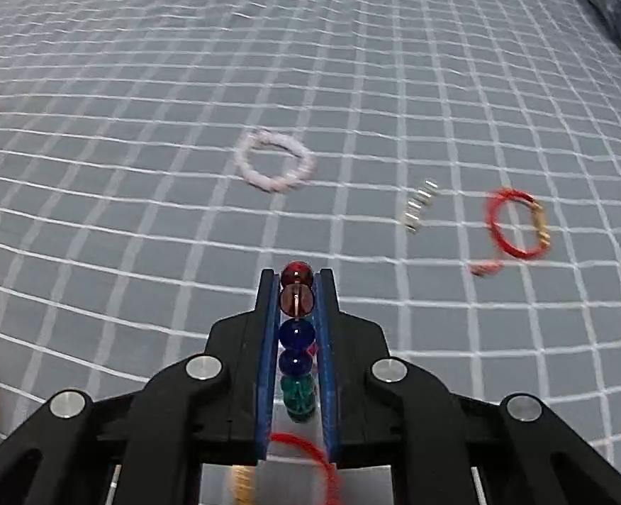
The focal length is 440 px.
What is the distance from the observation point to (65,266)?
30.2 centimetres

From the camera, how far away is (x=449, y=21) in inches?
22.91

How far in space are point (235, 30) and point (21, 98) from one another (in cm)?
30.8

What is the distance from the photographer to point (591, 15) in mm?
638

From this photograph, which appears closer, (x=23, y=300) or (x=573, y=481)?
(x=573, y=481)

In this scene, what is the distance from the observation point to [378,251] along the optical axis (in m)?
0.33

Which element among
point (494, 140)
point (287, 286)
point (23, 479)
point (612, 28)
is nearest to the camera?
point (23, 479)

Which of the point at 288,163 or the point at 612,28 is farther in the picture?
the point at 612,28

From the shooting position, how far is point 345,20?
0.57 metres

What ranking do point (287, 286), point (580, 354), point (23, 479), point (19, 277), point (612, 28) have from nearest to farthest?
point (23, 479)
point (287, 286)
point (580, 354)
point (19, 277)
point (612, 28)

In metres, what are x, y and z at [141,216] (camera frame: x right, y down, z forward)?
(-0.137, -0.026, 0.336)

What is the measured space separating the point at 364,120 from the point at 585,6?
2.149ft

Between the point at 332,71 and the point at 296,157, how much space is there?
162 mm

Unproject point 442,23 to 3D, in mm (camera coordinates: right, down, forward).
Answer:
(204, -340, 575)

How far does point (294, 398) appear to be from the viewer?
5.02 inches

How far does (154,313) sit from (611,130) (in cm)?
52.6

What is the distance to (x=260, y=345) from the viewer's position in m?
0.09

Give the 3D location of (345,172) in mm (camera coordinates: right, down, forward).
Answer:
(31, -69, 375)

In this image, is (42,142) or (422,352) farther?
(42,142)

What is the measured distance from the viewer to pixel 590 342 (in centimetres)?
27.5

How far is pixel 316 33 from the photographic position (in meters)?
0.54

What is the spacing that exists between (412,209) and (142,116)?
289mm

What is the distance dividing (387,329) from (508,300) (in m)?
0.10
